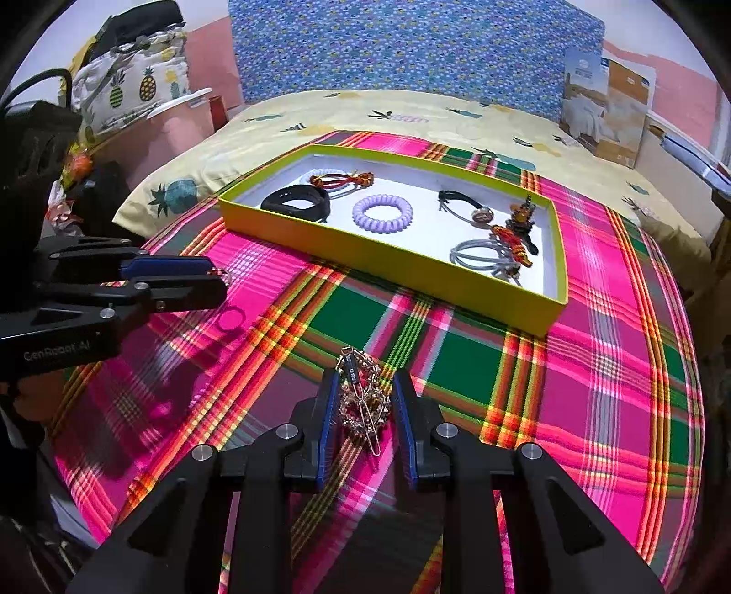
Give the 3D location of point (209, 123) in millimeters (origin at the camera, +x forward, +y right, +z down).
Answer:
(905, -681, -810)

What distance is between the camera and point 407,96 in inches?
39.38

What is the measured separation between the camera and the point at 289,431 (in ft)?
0.254

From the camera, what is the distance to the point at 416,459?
0.069m

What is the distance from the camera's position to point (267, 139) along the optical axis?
2.039ft

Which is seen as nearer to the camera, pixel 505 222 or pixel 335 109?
pixel 505 222

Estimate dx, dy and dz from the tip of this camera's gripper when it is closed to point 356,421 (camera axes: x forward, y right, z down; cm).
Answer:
(-0.6, -0.5, 1.7)

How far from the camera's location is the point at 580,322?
0.160 metres

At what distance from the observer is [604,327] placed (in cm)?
15.7

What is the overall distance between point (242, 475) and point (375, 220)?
201mm

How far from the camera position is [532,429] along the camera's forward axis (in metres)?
0.119

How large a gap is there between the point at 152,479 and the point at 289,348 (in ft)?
0.380

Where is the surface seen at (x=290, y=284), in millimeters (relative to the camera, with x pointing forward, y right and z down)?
(187, -50, -15)

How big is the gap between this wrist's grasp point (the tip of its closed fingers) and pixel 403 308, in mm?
61

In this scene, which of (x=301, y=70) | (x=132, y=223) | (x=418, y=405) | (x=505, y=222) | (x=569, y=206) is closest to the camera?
(x=418, y=405)

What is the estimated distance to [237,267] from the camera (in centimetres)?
20.0

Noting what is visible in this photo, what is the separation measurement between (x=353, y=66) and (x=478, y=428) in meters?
1.497

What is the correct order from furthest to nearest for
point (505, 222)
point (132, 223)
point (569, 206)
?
point (132, 223), point (569, 206), point (505, 222)

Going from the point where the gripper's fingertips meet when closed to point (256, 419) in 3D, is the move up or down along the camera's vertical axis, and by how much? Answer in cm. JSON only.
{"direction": "down", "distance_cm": 2.1}

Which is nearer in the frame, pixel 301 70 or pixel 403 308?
pixel 403 308

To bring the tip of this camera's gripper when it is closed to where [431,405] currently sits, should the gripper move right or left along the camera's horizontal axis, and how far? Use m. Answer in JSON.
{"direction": "right", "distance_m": 0.023}

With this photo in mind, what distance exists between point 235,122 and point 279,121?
0.266 meters

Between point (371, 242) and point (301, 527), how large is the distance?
0.517 ft

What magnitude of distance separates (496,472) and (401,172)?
283mm

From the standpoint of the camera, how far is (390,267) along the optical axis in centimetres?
17.5

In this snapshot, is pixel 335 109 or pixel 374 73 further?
pixel 374 73

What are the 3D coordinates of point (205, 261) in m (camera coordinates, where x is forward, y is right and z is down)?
(0.148, -0.095, -0.027)
